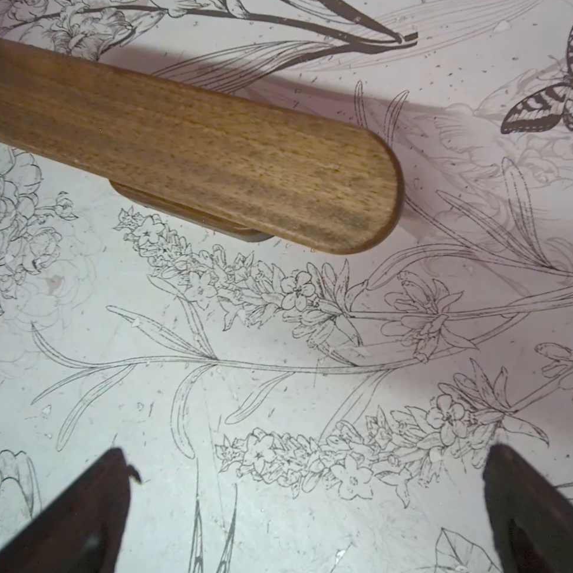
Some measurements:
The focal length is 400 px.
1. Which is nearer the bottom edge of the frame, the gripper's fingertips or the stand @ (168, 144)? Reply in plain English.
The gripper's fingertips are closer to the bottom edge than the stand @ (168, 144).
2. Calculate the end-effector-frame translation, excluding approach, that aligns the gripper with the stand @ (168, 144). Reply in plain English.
In the wrist camera view, aligning the jaws with the stand @ (168, 144) takes a move of 63 millimeters to the left and 47 millimeters up.
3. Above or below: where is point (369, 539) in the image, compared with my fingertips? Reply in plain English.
In the image, point (369, 539) is below the fingertips.
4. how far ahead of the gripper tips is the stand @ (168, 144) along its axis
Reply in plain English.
Along where the gripper points, the separation between its tips and the stand @ (168, 144) is 114 millimeters.
